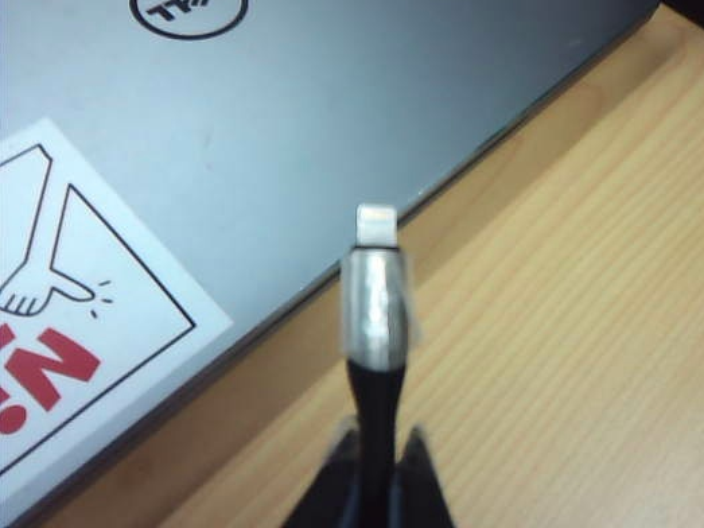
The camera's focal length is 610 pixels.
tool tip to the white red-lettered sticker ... 103mm
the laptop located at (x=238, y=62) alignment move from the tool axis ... 62mm to the left; 20mm up
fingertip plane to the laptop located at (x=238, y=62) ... 144mm
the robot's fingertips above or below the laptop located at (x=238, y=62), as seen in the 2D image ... below
